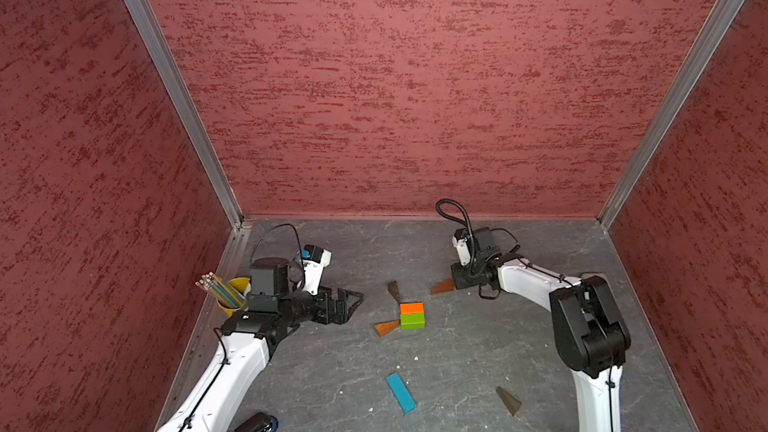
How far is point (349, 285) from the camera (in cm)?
107.2
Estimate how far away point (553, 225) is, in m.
1.231
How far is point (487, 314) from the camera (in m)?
1.015
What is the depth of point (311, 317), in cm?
72.4
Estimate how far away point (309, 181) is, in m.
1.151
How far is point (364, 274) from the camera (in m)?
1.098
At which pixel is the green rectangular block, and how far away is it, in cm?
(407, 321), 96.8 cm
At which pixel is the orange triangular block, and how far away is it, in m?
(382, 329), 0.960 m
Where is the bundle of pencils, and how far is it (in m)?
(224, 290), 0.891 m
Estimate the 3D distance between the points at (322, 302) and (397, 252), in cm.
45.4
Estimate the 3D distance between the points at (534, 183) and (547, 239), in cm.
17.8
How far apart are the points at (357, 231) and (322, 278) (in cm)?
47.4
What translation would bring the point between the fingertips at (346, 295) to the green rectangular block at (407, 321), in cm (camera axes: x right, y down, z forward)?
13.1, 7.9, 14.3
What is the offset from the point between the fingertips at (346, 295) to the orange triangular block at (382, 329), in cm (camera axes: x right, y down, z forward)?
6.9, 9.8, 13.5
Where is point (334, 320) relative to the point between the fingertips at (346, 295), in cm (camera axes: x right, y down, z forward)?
-1.0, 3.9, -8.7
